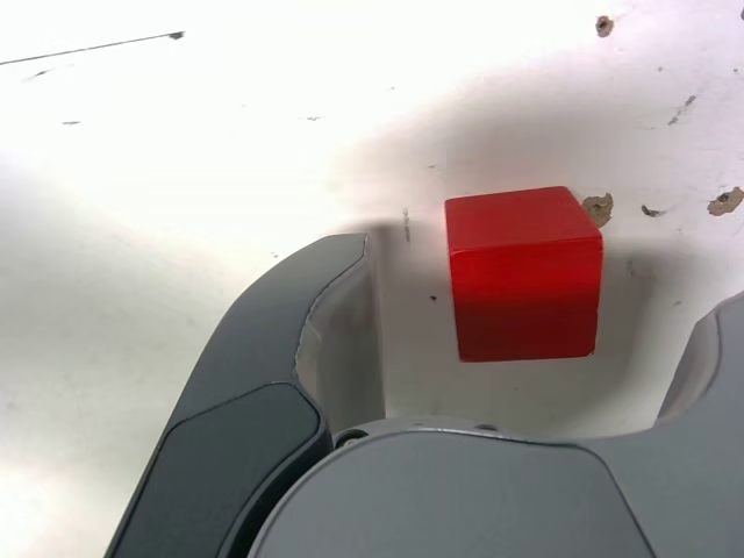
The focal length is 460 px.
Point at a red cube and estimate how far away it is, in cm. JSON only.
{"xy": [524, 273], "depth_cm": 12.3}
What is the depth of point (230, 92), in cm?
14.7
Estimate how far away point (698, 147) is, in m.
0.139
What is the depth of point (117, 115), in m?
0.155
